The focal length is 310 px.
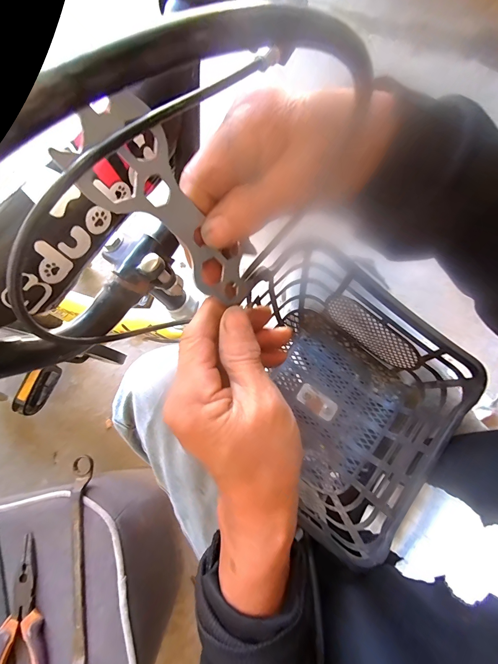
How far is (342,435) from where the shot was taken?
1.152 ft

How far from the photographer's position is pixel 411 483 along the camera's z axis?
0.830ft

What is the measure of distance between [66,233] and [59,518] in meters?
0.432

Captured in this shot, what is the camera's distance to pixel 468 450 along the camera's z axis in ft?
0.813

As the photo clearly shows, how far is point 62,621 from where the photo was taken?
1.243ft

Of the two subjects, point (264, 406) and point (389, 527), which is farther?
point (389, 527)

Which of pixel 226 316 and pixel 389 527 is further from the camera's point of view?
pixel 389 527

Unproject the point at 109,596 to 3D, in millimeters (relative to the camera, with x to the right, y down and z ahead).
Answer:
(-176, 334, 386)

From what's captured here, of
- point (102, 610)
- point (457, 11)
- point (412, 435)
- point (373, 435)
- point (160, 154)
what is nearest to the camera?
point (160, 154)

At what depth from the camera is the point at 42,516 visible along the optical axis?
16.03 inches

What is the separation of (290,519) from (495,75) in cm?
174.0

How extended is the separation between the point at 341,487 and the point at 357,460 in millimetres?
34

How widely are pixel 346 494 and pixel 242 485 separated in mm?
200

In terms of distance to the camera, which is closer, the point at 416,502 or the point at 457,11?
the point at 416,502

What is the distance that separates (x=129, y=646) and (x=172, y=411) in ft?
1.342

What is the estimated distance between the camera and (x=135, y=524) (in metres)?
0.442

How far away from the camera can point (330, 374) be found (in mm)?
368

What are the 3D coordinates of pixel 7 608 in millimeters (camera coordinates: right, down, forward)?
(-296, 339, 373)

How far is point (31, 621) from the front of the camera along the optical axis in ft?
1.195

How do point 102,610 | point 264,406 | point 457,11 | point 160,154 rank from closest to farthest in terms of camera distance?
point 160,154 < point 264,406 < point 102,610 < point 457,11

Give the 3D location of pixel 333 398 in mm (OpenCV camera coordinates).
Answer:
(99, 79, 361)

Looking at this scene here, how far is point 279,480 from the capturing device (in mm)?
162

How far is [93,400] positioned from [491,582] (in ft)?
2.643
